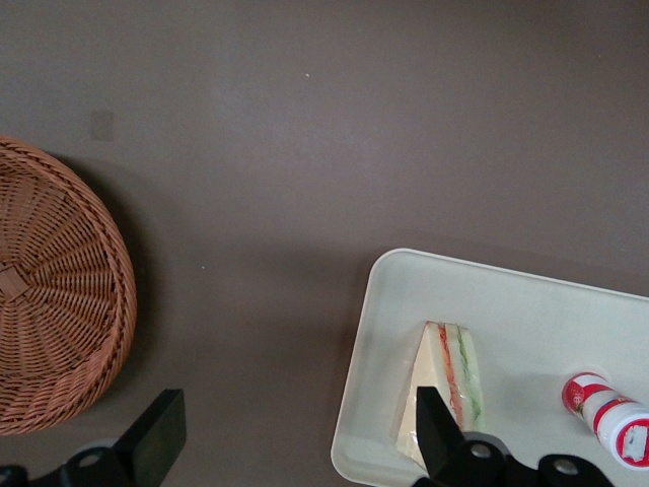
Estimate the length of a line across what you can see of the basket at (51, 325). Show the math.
True size ≈ 23.9 cm
Edge pixels: (68, 168), (68, 418)
Size in pixels = 418 - 168 = 250 px
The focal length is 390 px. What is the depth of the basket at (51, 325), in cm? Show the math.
Distance from the camera = focal length · true size / size in pixels = 390 · 23.9 / 250 = 37.3 cm
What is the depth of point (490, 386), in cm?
42.1
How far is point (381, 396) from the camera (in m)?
0.426
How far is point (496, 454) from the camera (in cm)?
9.9
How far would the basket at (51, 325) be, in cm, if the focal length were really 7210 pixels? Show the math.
Distance from the camera = focal length · true size / size in pixels = 7210 · 23.9 / 250 = 689.3 cm
